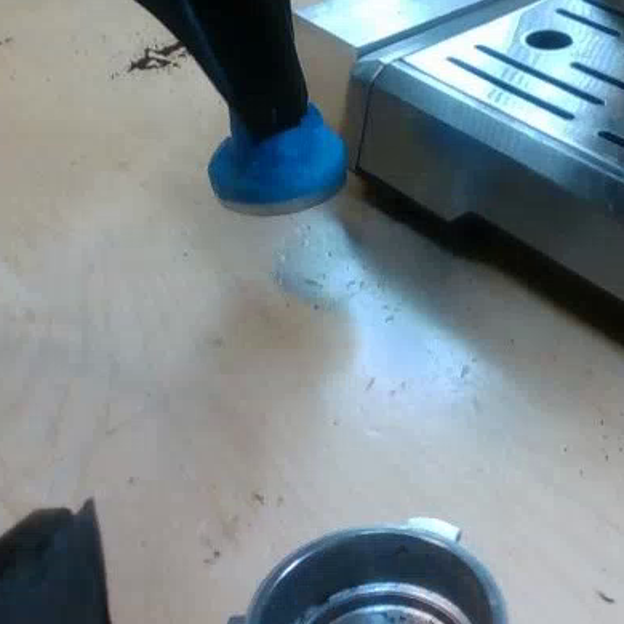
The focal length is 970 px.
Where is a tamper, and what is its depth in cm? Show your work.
Location: (279, 164)
Edge pixels: (210, 183), (344, 146)
Size in the image = sqrt((344 - 210)^2 + (183 - 146)^2) = 139 px
Physical size: about 4.9 cm
Distance = focal length * physical size / size in the image = 970 * 4.9 / 139 = 34.2 cm
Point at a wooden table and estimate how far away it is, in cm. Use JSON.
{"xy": [29, 340], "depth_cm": 35.9}
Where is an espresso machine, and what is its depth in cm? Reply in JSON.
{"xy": [589, 148], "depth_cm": 33.3}
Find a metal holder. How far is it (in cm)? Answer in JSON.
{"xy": [373, 620], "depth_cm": 25.2}
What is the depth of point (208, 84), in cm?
50.4
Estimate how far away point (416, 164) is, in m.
0.378
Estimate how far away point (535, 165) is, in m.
0.335
